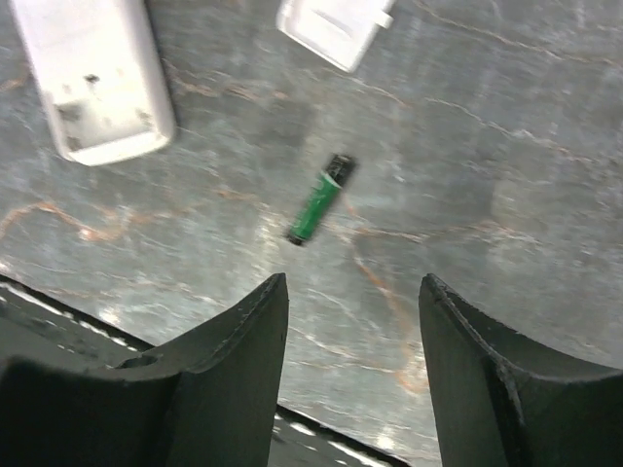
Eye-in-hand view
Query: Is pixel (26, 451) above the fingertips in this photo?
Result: no
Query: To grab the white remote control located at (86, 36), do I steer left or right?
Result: left
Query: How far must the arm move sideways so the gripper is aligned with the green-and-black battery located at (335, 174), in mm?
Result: 8mm to the left
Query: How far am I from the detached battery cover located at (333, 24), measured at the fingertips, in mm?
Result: 104mm
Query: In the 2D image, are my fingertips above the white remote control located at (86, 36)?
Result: no
